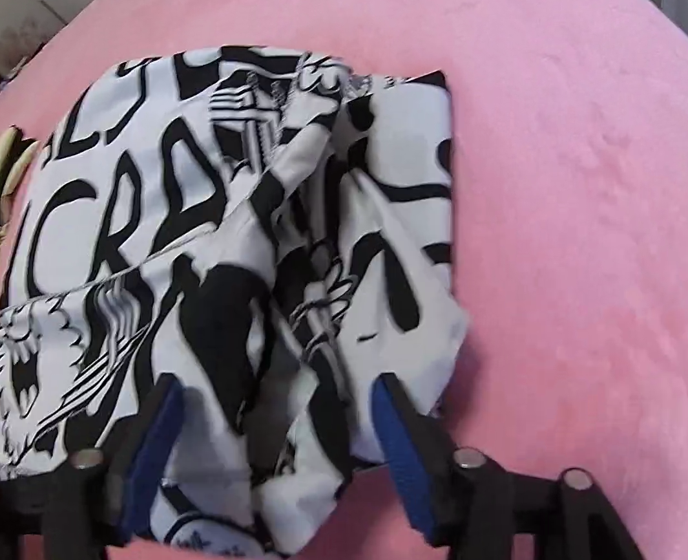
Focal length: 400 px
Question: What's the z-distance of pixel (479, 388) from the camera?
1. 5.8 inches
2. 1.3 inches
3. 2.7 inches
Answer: 1

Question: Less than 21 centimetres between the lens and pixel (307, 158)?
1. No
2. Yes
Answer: 2

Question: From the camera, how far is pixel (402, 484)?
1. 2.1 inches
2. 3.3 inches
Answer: 2

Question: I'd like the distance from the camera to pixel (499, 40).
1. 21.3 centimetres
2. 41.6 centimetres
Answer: 1

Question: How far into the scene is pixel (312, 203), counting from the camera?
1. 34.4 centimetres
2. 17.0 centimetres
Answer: 2

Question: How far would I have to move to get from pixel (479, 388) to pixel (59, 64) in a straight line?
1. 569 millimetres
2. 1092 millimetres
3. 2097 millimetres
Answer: 2

